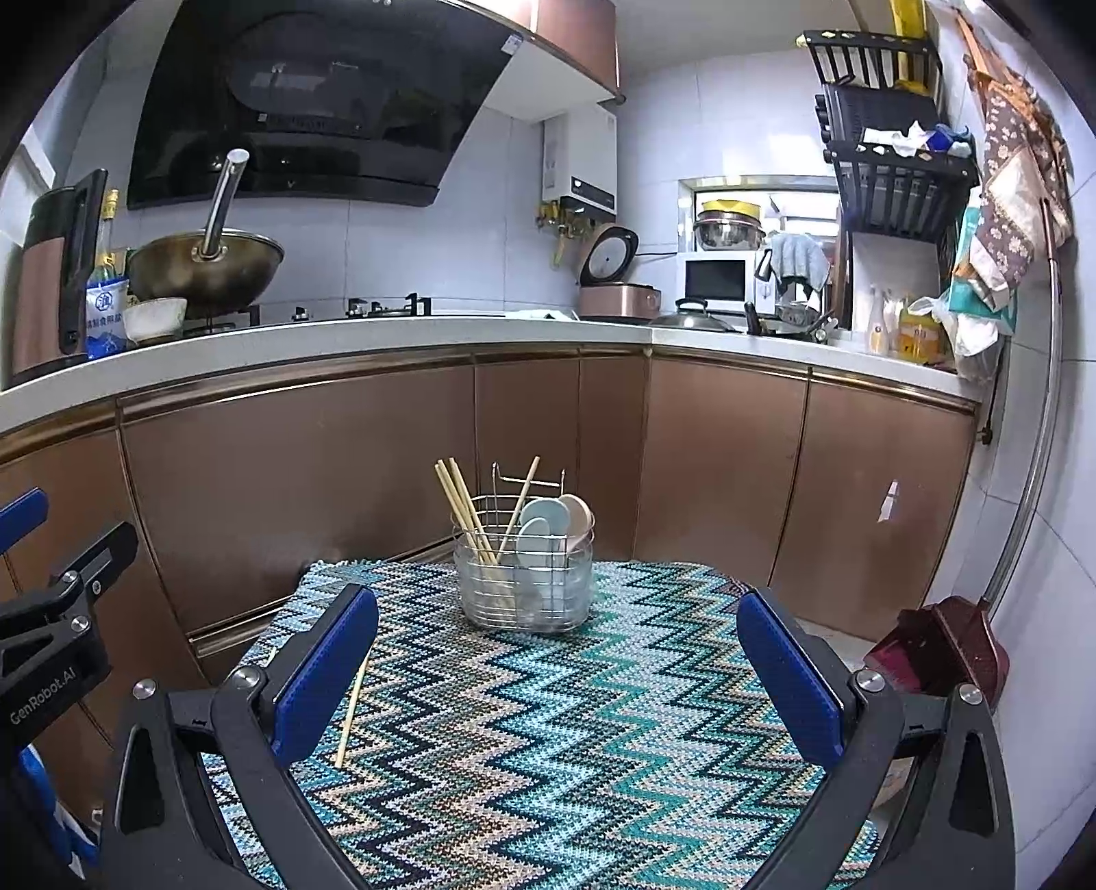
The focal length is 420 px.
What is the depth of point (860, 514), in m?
0.832
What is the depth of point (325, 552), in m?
0.552
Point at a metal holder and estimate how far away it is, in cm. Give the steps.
Pixel: (538, 588)
Endpoints: (455, 548), (592, 548)
Size in the image = 592 − 455 = 137 px
Physical size ≈ 14.4 cm
Depth = focal length × physical size / size in the image = 420 × 14.4 / 137 = 44.1 cm
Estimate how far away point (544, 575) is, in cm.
41.2
